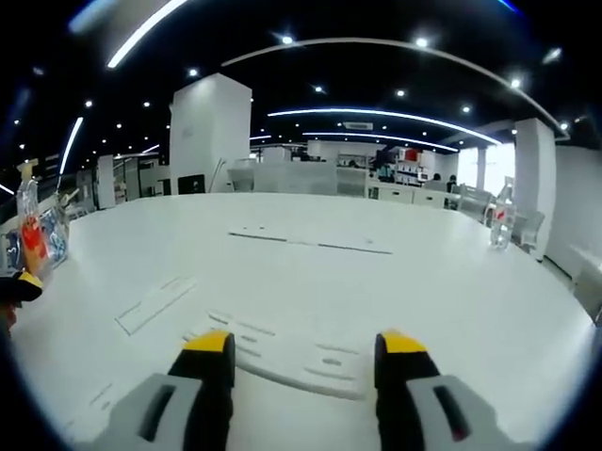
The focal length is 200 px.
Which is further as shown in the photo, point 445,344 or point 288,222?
point 288,222

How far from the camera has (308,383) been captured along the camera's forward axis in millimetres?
94

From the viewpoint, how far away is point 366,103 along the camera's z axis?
3828 millimetres

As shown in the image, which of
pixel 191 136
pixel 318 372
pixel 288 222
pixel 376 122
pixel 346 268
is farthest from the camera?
pixel 376 122

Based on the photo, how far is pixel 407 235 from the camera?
0.378 meters

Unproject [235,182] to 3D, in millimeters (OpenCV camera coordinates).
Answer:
(-827, -562, 2412)

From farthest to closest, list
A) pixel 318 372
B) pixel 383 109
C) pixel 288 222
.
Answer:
1. pixel 383 109
2. pixel 288 222
3. pixel 318 372

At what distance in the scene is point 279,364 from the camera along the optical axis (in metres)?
0.108

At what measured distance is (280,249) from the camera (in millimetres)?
305

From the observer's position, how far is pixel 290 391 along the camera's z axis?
0.088 metres

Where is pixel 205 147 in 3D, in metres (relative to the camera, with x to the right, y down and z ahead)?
(-1.313, -1.109, 2.393)

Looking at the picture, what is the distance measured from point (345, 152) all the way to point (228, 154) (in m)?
3.872

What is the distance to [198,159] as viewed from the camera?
2457mm

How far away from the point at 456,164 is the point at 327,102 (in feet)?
15.041

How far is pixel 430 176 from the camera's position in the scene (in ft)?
14.206

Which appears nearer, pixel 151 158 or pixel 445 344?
pixel 445 344

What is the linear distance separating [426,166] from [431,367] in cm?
684.3

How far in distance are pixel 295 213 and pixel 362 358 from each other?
462 mm

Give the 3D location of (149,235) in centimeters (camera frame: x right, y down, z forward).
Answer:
(-35.5, 1.7, 36.7)

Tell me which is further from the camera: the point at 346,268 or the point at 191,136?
the point at 191,136

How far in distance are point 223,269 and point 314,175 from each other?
91.9 cm

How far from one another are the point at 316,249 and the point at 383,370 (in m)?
0.244

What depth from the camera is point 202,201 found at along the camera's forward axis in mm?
849
